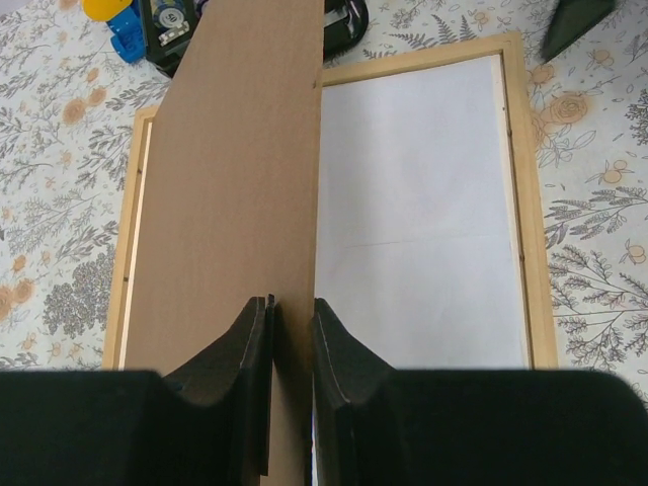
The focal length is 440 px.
Depth-wise, the surface at (249, 319) or the surface at (547, 101): which comes first?
The surface at (249, 319)

Distance, the surface at (112, 205) to the surface at (643, 122)? Answer in inches.
About 20.4 inches

How far does the camera sit from the surface at (291, 181)? Answer in inches.
About 6.0 inches

The surface at (112, 205) or the surface at (643, 122), farther from camera?
The surface at (112, 205)

Tell which is farther away: the surface at (50, 177) or the surface at (498, 80).
The surface at (50, 177)

